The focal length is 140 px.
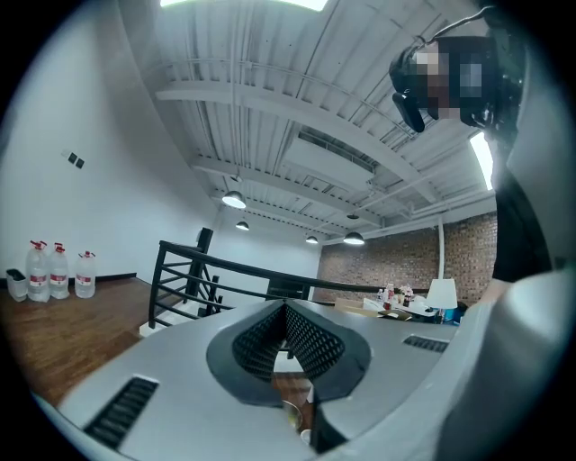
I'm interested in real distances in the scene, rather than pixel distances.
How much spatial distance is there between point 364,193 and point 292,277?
2826mm

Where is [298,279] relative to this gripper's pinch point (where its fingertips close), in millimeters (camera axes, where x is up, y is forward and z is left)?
(-436, 1151, -95)

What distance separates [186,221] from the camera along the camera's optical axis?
323.9 cm

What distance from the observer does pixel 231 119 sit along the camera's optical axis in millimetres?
1777

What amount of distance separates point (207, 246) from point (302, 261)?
15.968 feet

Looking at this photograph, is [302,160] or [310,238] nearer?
[302,160]

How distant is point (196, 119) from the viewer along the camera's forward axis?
1.736 metres

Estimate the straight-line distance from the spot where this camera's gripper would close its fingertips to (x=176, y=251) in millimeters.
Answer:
1362

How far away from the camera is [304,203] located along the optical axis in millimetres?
4237

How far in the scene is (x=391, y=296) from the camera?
3.974 ft

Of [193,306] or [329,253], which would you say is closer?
[193,306]

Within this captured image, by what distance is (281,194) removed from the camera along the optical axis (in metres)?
4.056

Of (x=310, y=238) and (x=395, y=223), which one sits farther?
(x=310, y=238)

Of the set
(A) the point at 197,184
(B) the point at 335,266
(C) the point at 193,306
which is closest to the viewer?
(C) the point at 193,306

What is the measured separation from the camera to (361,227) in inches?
192.86

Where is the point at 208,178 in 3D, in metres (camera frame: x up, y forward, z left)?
(1.572, 3.779, 2.483)

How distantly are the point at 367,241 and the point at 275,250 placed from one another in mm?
3764

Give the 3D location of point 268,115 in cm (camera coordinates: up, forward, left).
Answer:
(167.7, 166.5, 28.1)

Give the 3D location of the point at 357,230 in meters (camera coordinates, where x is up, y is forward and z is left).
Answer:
(-0.050, 5.021, -2.761)

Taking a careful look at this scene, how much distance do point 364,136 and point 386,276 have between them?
3.549m

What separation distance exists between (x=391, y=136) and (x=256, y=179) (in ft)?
8.894

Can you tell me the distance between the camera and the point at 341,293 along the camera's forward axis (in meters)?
4.481

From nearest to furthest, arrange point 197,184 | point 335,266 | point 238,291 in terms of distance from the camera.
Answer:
1. point 238,291
2. point 197,184
3. point 335,266

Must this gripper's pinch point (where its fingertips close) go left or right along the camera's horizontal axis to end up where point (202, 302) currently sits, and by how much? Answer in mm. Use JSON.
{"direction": "left", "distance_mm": 738}

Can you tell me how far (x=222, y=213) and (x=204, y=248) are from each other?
4.180 metres

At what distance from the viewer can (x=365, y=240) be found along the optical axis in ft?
14.380

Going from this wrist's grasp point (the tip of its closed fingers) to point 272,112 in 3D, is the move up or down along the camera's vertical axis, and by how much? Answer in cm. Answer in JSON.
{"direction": "up", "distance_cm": 145.2}
